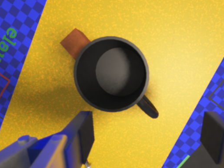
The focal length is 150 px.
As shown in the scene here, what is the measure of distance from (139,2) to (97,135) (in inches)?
8.39

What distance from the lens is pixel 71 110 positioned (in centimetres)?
25.1

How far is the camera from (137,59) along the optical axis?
219 millimetres

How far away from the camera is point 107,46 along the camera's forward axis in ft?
0.62

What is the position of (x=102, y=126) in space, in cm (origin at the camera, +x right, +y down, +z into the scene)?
(-1.4, 6.9, 24.5)

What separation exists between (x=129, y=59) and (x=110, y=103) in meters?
0.08

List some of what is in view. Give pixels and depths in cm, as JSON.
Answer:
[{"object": "bolt", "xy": [87, 165], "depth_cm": 24.9}, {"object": "mug", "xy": [113, 76], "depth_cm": 22.8}, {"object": "block", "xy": [75, 43], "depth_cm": 20.9}]

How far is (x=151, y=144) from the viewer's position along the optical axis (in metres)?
0.23

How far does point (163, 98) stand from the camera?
222 mm

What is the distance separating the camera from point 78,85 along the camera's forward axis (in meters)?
0.16

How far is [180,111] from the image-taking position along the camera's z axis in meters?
0.22

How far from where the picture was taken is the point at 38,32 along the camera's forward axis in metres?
0.24

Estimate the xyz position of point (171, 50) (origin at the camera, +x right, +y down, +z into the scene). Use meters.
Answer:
(0.089, -0.051, 0.212)
